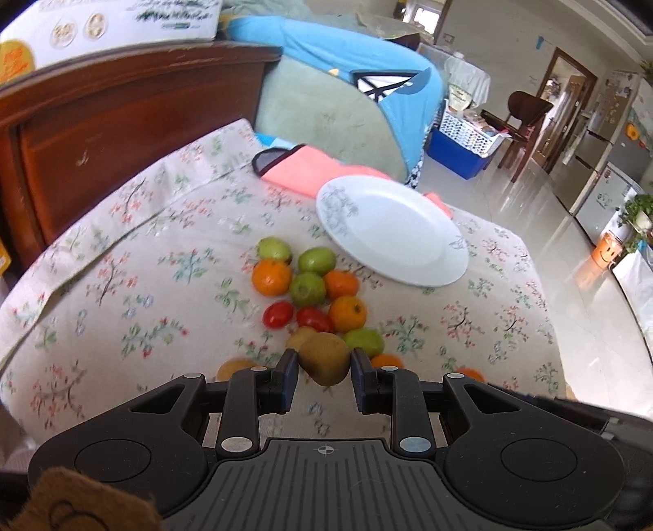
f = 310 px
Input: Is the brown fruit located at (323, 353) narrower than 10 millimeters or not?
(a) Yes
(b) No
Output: b
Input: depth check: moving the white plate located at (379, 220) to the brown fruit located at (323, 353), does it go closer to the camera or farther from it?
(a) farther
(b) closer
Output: b
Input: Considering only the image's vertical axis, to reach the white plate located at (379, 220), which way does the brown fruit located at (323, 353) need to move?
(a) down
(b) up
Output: b
